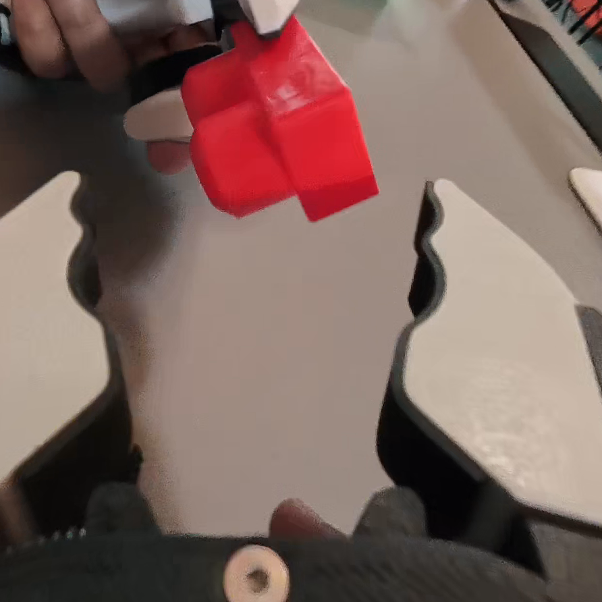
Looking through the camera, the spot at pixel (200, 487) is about 19.2 centimetres away.
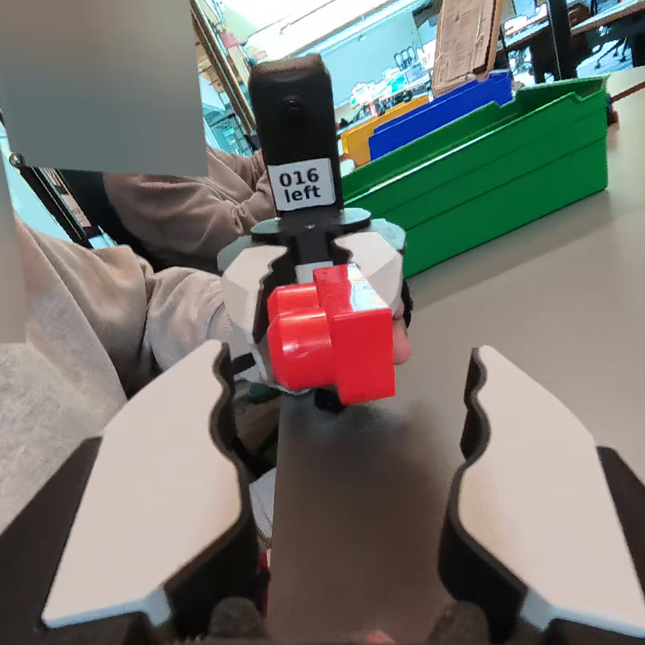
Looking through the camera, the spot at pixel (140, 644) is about 5.8 centimetres away.
